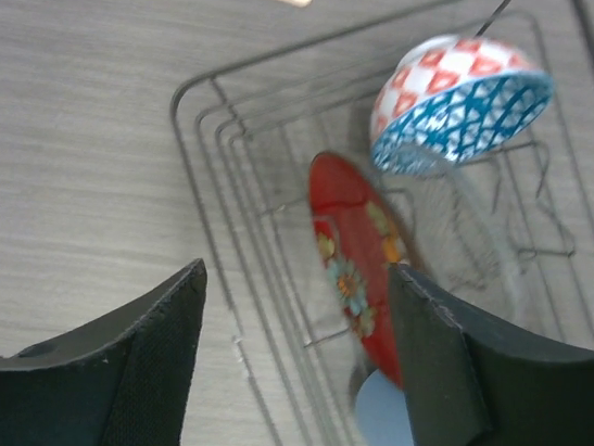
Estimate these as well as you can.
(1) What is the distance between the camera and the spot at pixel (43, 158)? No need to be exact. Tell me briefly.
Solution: The distance from the camera to the spot at pixel (43, 158) is 13 in.
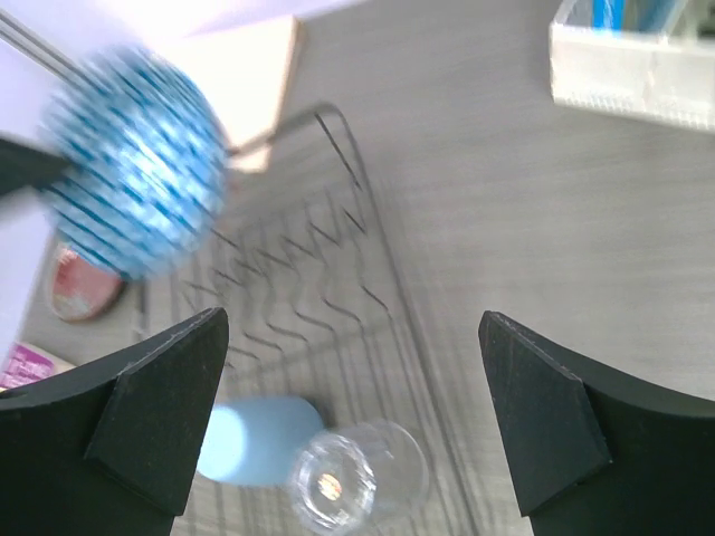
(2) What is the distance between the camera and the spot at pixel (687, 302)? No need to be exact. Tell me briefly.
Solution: The distance from the camera to the spot at pixel (687, 302) is 13 in.
